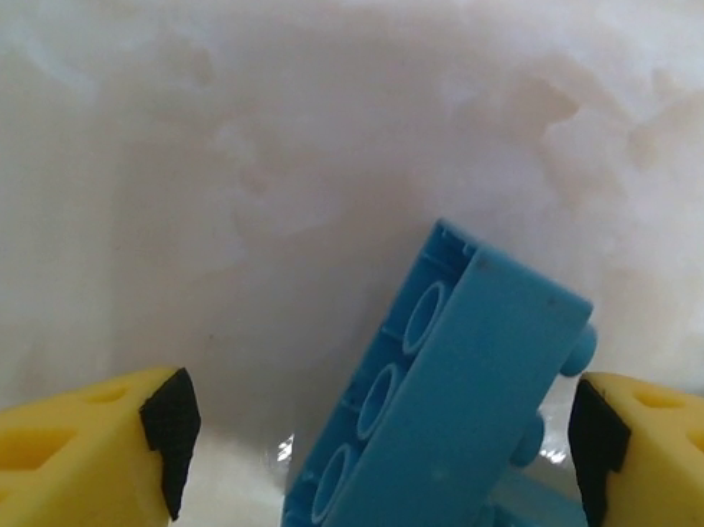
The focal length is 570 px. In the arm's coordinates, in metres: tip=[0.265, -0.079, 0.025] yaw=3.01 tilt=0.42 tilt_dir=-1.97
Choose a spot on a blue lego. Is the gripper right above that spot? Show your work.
Blue lego: at (446, 397)
Spot straight below the gripper: (381, 397)
Gap right in the image ≈ 0.006 m
Gap up in the image ≈ 0.008 m
Image right, in the arm's axes = (cos(yaw), sin(yaw)) = (cos(3.01), sin(3.01)) = (-0.991, 0.131)
Image up, in the arm's axes = (-sin(yaw), cos(yaw)) = (-0.131, -0.991)
Move = gap right * image right + gap up * image up = 0.006 * (-0.991, 0.131) + 0.008 * (-0.131, -0.991) = (-0.007, -0.007) m
Target = tip + move = (0.265, -0.079) + (-0.007, -0.007) = (0.258, -0.086) m
Distance to move = sqrt((-0.007)^2 + (-0.007)^2) = 0.010 m
Lined up (within 0.02 m)? 0.010 < 0.02, so yes
